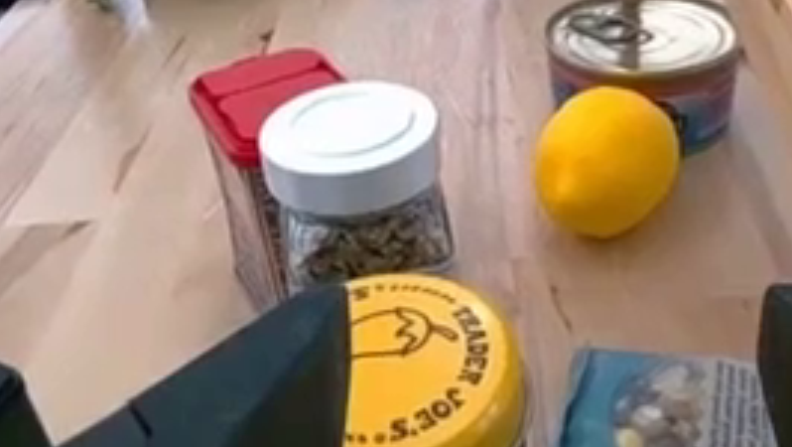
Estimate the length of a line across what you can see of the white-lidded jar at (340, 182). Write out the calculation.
Actual span ≈ 4.1 cm
Opposite edges: (271, 192), (440, 170)
Span in the image = √((440 - 271)² + (192 - 170)²) = 170 px
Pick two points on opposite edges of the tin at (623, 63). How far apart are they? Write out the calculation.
Actual span ≈ 7.8 cm
Opposite edges: (549, 52), (734, 81)
Span in the image = √((734 - 549)² + (81 - 52)²) = 187 px
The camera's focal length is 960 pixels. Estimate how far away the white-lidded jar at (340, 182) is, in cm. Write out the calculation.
Depth = focal length · actual span / span in the image = 960 · 4.1 / 170 = 23.2 cm
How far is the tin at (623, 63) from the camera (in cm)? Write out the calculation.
Depth = focal length · actual span / span in the image = 960 · 7.8 / 187 = 40.0 cm
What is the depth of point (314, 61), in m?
0.332
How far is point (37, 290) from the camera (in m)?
0.368
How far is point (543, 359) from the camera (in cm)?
31.7
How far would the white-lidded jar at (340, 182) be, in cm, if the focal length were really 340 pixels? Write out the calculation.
Depth = focal length · actual span / span in the image = 340 · 4.1 / 170 = 8.2 cm
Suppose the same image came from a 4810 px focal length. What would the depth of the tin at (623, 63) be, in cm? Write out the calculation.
Depth = focal length · actual span / span in the image = 4810 · 7.8 / 187 = 200.6 cm
